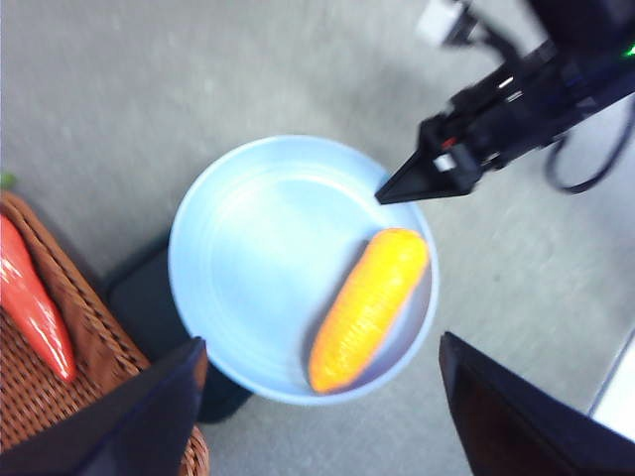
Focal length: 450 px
fingertips to the carrot at [380, 283] under 500 mm?
A. No
B. Yes
B. Yes
For the next grasp on the basket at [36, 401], shift left or shift right?
A. left
B. right
A. left
With respect to the gripper, is the light-blue plate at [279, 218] located on the left or on the right?
A. right
B. left
B. left
How far should the fingers shift up or down, in the wrist frame, to be in line with the basket?
A. down by 168 mm
B. up by 168 mm
A. down by 168 mm
In the approach direction, what's the distance between the fingertips and the light-blue plate?
A. 303 mm
B. 186 mm
A. 303 mm
